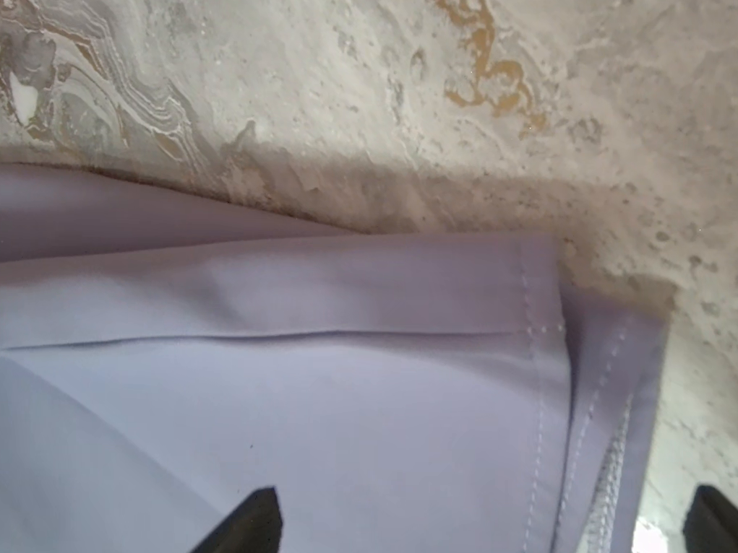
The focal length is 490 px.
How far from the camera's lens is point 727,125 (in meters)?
0.086

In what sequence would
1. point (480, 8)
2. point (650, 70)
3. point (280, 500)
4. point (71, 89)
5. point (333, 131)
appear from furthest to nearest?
point (71, 89), point (280, 500), point (333, 131), point (480, 8), point (650, 70)

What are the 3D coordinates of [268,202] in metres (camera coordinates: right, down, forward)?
(-0.030, -0.023, 0.168)

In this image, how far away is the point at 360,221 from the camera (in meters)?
0.147

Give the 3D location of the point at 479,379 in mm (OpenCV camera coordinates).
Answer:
(30, 26, 129)

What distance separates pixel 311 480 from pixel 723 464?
0.122 m

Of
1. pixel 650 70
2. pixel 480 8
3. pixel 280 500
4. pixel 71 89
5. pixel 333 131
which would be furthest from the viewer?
pixel 71 89

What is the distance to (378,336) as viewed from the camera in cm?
14.4

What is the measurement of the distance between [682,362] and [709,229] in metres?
0.029

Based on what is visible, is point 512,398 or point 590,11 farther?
point 512,398

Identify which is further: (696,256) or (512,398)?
(512,398)

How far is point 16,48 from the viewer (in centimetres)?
23.7

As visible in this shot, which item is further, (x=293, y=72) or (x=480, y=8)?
(x=293, y=72)

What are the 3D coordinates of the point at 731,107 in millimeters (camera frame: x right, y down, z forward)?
(74, -32, 85)

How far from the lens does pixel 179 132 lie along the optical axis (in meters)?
0.187

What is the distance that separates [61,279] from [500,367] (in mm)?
160

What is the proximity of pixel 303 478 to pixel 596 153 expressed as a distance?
132mm

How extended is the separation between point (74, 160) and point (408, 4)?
16.6cm

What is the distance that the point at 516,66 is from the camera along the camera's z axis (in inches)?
4.34

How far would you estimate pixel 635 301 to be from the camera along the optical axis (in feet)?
0.341

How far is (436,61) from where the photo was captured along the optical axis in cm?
12.3

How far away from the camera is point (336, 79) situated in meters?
0.142
